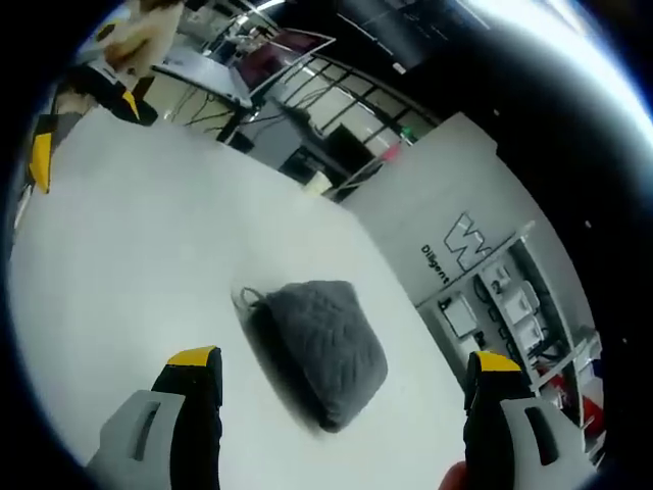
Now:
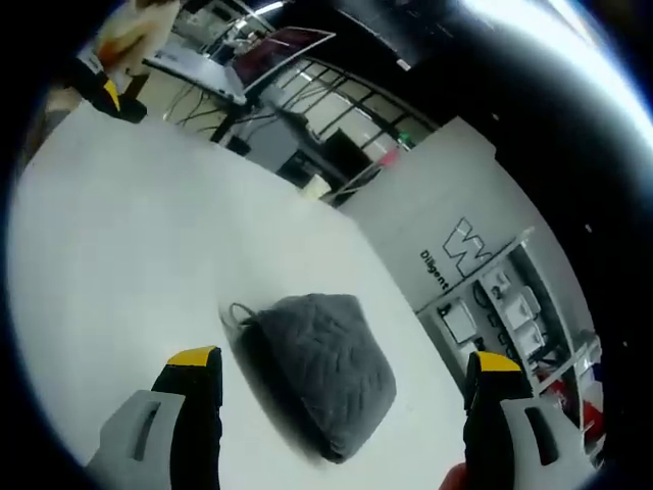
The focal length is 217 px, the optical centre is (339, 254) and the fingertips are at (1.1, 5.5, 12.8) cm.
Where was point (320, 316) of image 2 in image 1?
[320, 300]
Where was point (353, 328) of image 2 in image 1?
[347, 308]
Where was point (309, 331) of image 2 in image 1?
[308, 311]
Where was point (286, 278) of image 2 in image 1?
[288, 267]
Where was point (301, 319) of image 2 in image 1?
[301, 301]
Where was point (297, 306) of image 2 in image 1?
[298, 291]
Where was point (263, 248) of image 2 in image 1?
[269, 241]
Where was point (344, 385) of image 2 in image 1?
[338, 357]
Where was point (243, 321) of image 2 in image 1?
[252, 303]
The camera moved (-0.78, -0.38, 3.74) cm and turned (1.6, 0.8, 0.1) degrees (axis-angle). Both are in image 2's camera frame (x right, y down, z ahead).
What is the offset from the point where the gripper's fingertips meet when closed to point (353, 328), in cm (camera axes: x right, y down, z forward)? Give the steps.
Match in image 1: (347, 308)
Lens distortion: too large to triangulate
Depth by eye ≈ 23.5 cm
Right of the camera ≈ 1.6 cm
Down from the camera ≈ 8.3 cm
From the fingertips = (right, down, depth) - fingertips = (1.6, 8.3, 23.5) - (1.1, 5.5, 12.8) = (0.5, 2.8, 10.7) cm
Between the fingers? no
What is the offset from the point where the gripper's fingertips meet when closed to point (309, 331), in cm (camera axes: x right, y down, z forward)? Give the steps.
Match in image 1: (308, 311)
Lens distortion: too large to triangulate
Depth by eye ≈ 19.3 cm
Right of the camera ≈ -2.8 cm
Down from the camera ≈ 7.2 cm
From the fingertips = (right, down, depth) - fingertips = (-2.8, 7.2, 19.3) - (1.1, 5.5, 12.8) = (-3.9, 1.7, 6.5) cm
Between the fingers? no
